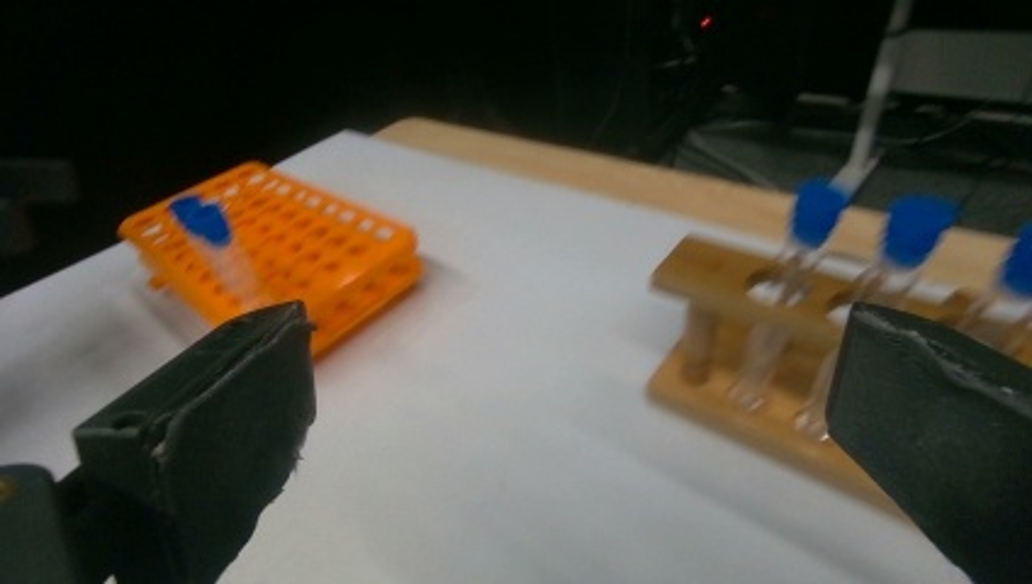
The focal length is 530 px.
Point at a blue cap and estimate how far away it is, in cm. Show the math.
Position in the image: (923, 212)
Edges: (889, 258), (934, 198)
Apparent size = sqrt((934 - 889)^2 + (258 - 198)^2) = 75 px
Real size: about 2.3 cm
Distance from the camera = focal length * real size / apparent size = 530 * 2.3 / 75 = 16.3 cm
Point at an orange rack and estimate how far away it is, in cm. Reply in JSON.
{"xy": [327, 251], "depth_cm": 34.6}
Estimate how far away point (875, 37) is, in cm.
168.2
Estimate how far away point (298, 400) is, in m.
0.080
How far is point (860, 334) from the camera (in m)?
0.080
